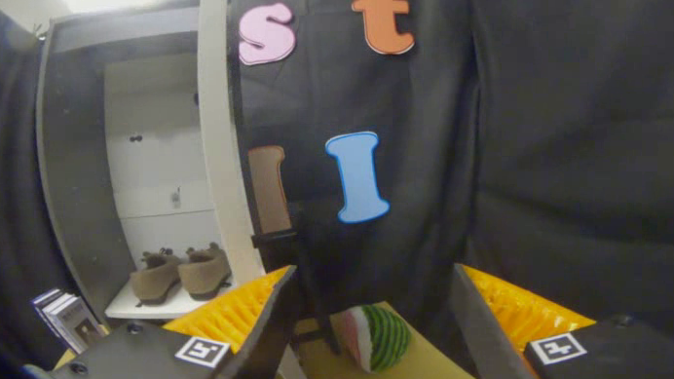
From where this photo was taken, how far away is point x=608, y=279? Measure in inches. Just the number.
22.3
How far from point x=447, y=267 is point x=474, y=246? Measure in inches. Just the number.
5.0
What's the depth to point x=634, y=235? Measure in inches. Just the number.
19.6
In terms of depth, which comes first from the camera: point x=408, y=125 or point x=324, y=367?
point x=324, y=367
From this vantage point, how far off is point x=447, y=267? Measure in inches. Just the number.
40.5
Is point x=343, y=331 nearer to the point the photo was taken from than point x=474, y=246?
Yes.
